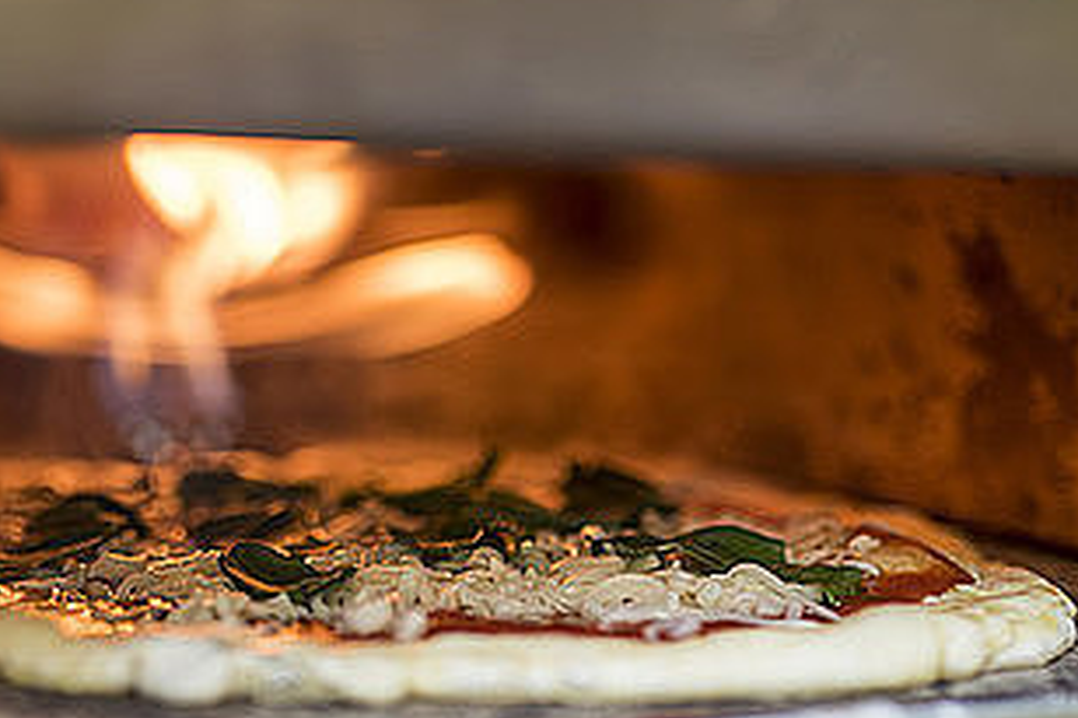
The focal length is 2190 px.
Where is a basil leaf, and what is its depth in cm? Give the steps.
Pixel: (78, 523)
Opposite edges: (22, 537), (134, 513)
Size in the image = √((134 − 22)² + (537 − 513)²) = 115 px
Physical size ≈ 2.9 cm
Distance from the camera = focal length × physical size ÷ size in the image = 2190 × 2.9 ÷ 115 = 55.2 cm
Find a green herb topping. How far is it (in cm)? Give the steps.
Pixel: (278, 572)
Opposite edges: (222, 562), (341, 583)
Size in the image = √((341 − 222)² + (583 − 562)²) = 121 px
Physical size ≈ 2.7 cm
Distance from the camera = focal length × physical size ÷ size in the image = 2190 × 2.7 ÷ 121 = 48.9 cm
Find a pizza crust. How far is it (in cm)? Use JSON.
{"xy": [446, 656], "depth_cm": 42.2}
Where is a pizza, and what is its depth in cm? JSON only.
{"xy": [425, 579], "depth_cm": 48.3}
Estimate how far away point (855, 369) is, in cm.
67.3
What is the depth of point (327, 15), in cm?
37.2
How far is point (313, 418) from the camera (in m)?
0.747
